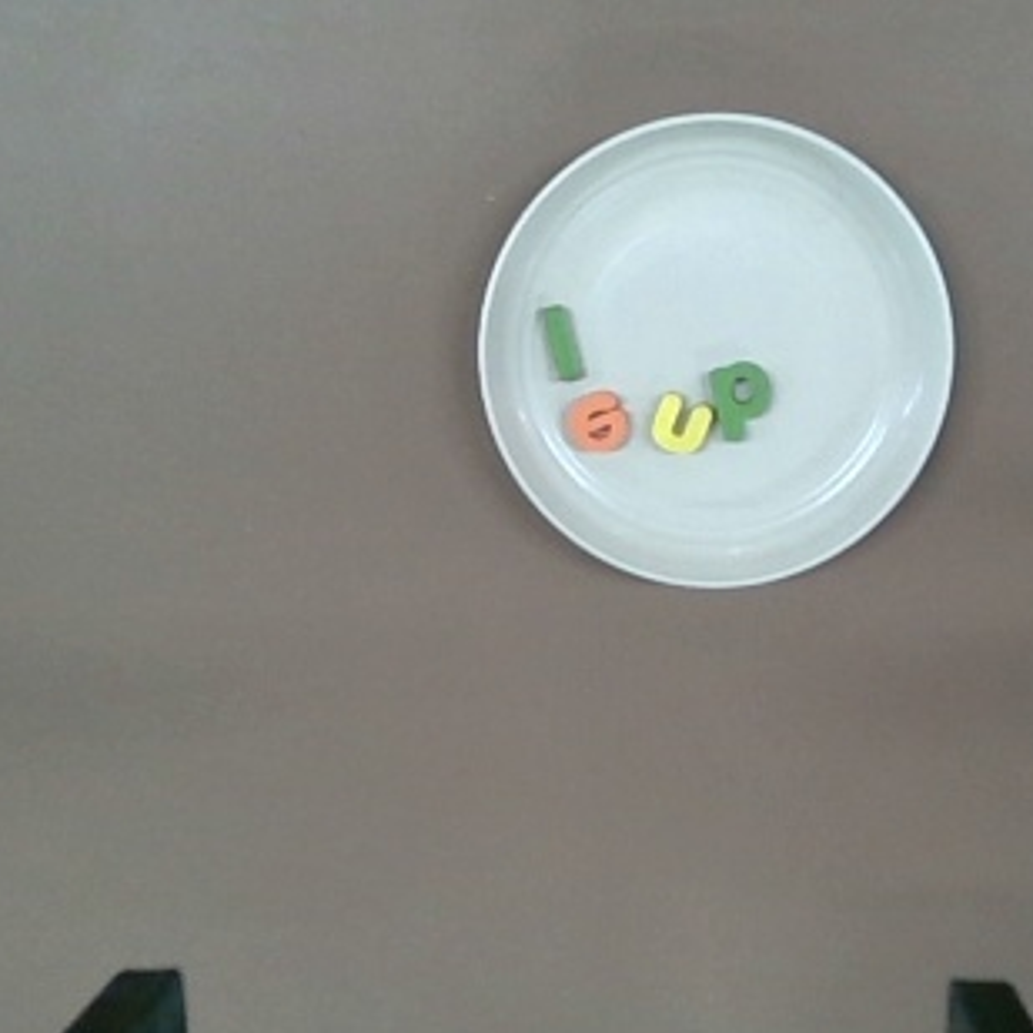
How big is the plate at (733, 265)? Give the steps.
True size ≈ 19.7 cm
Edges: (479, 351), (951, 351)
Apparent size = 951 - 479 = 472 px
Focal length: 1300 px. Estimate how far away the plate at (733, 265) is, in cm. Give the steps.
Depth = focal length × true size / apparent size = 1300 × 19.7 / 472 = 54.3 cm
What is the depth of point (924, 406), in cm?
54.9
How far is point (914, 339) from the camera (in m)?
0.546
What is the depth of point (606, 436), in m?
0.566
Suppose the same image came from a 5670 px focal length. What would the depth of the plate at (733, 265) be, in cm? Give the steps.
Depth = focal length × true size / apparent size = 5670 × 19.7 / 472 = 236.7 cm
